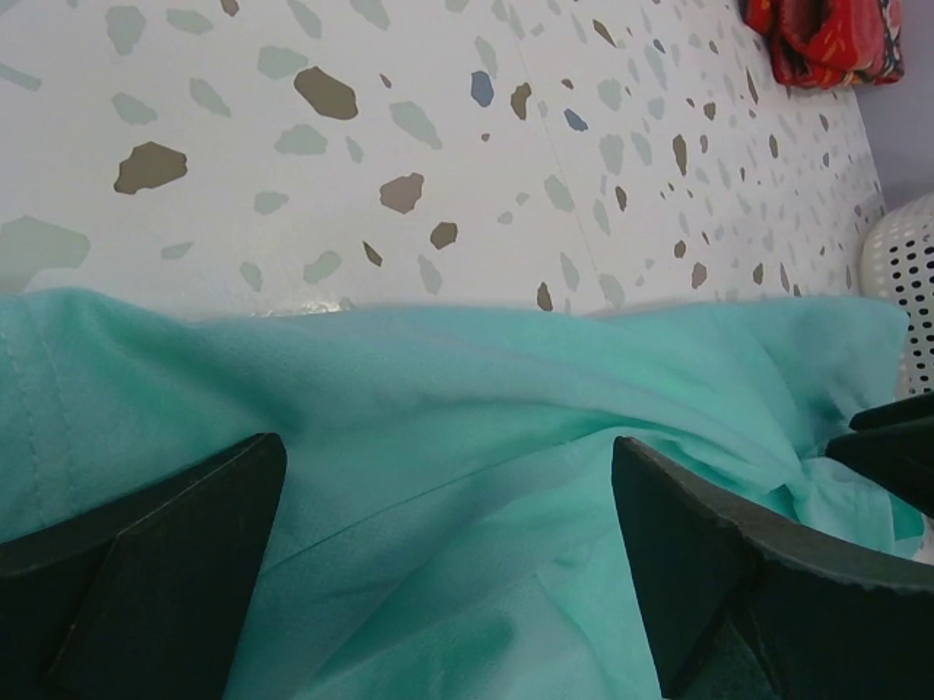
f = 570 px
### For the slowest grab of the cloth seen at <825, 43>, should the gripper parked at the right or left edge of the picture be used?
left

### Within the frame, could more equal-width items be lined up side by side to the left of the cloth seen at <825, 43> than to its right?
yes

